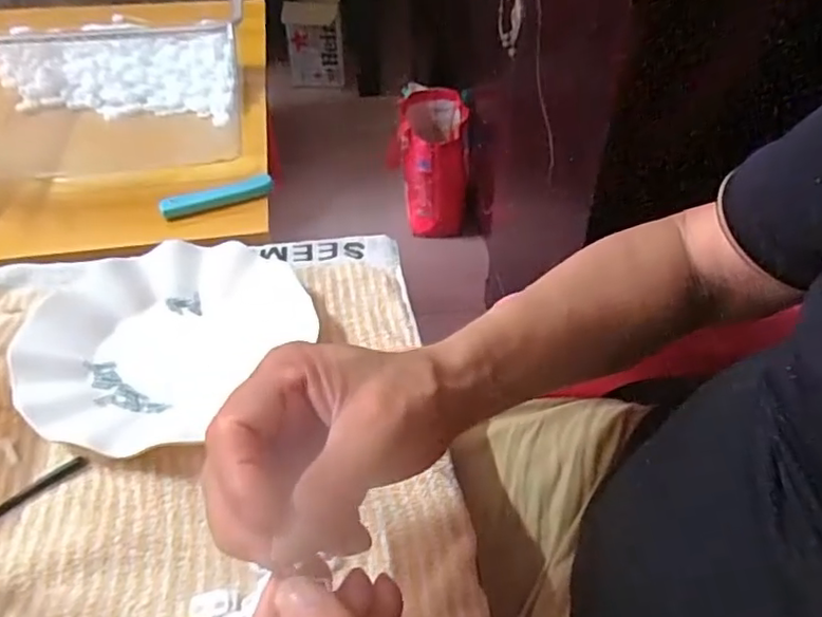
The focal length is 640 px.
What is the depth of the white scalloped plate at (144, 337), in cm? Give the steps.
Edge pixels: (9, 343), (315, 341)
Actual size ≈ 21.0 cm
Size in pixels = √((315 - 9)² + (343 - 341)²) = 306 px
Distance = focal length · actual size / size in pixels = 640 · 21.0 / 306 = 43.9 cm
